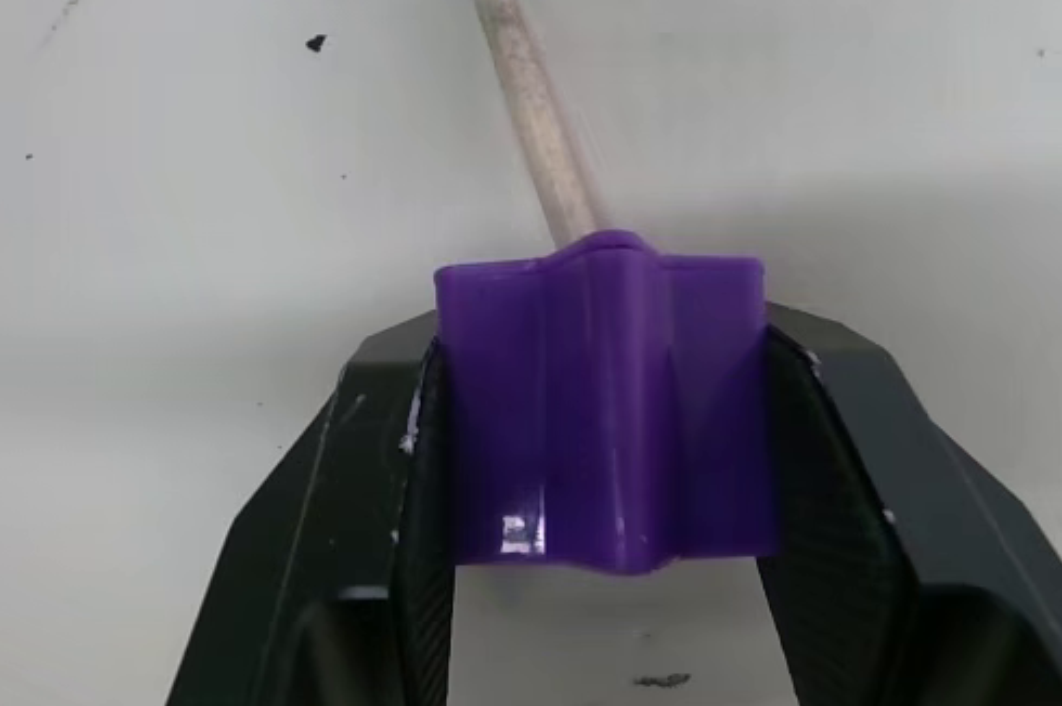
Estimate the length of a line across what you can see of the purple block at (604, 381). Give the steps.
Physical size ≈ 3.0 cm
Edge pixels: (596, 235), (616, 570)
Size in pixels = √((616 - 596)² + (570 - 235)²) = 336 px
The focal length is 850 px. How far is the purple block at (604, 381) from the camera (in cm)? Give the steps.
Depth = focal length · physical size / size in pixels = 850 · 3.0 / 336 = 7.6 cm
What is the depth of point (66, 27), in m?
0.113
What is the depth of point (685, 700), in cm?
8.9
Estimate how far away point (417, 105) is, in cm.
10.7
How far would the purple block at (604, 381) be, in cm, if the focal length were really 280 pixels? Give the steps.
Depth = focal length · physical size / size in pixels = 280 · 3.0 / 336 = 2.5 cm
